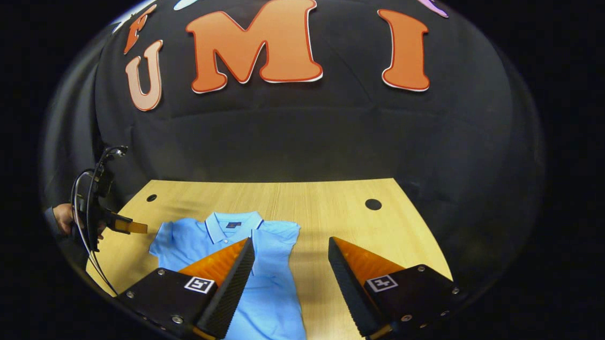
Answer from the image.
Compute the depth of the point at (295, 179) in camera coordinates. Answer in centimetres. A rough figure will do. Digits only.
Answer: 57
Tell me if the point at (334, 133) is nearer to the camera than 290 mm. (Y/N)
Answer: N.
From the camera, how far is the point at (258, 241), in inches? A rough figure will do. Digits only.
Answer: 14
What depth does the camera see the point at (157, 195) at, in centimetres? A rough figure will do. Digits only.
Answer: 48
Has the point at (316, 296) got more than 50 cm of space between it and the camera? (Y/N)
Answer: N.
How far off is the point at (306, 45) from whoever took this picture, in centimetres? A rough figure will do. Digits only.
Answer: 29
